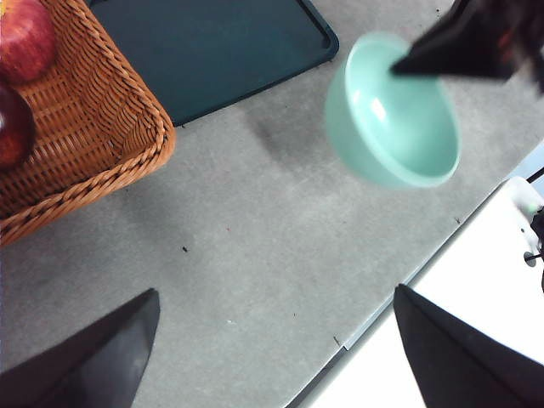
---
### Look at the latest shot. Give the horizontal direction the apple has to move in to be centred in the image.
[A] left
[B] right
[B] right

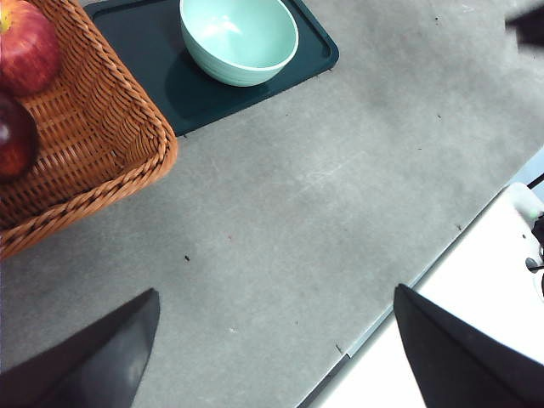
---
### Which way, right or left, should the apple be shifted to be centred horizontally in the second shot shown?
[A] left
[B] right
[B] right

